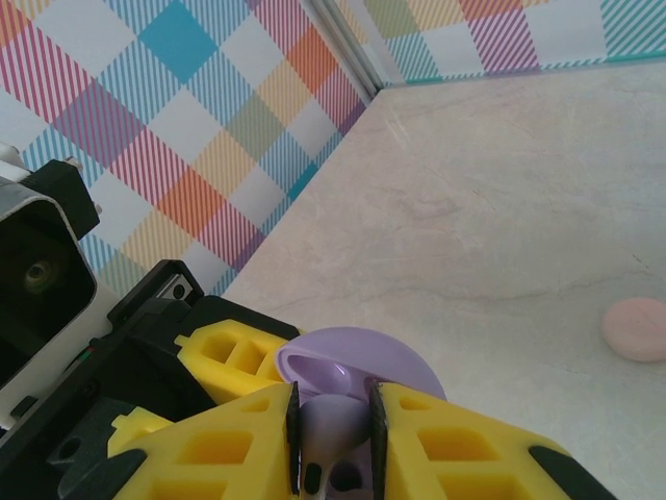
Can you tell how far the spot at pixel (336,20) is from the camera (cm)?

74.7cm

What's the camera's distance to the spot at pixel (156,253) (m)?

0.667m

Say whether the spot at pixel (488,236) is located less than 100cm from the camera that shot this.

yes

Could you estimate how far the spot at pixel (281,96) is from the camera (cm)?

74.2cm

